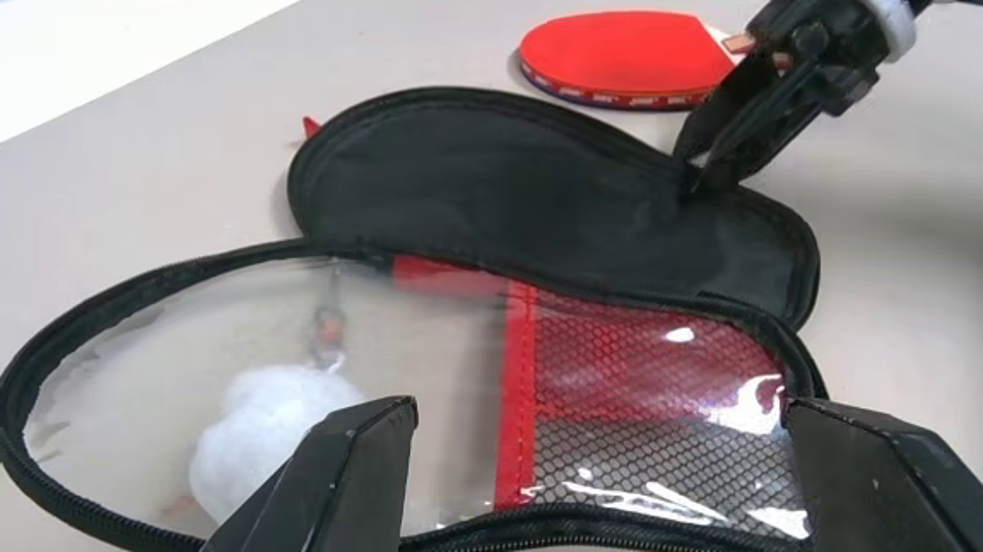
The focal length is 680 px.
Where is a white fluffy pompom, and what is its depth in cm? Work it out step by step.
Position in the image: (276, 402)
Edge pixels: (190, 483), (320, 371)
Size in pixels = √((320 - 190)² + (483 - 371)²) = 172 px
Real size ≈ 5.2 cm
Depth = focal length × real size / size in pixels = 680 × 5.2 / 172 = 20.6 cm
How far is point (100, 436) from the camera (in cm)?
23.1
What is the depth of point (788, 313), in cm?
29.0
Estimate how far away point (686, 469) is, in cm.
21.8
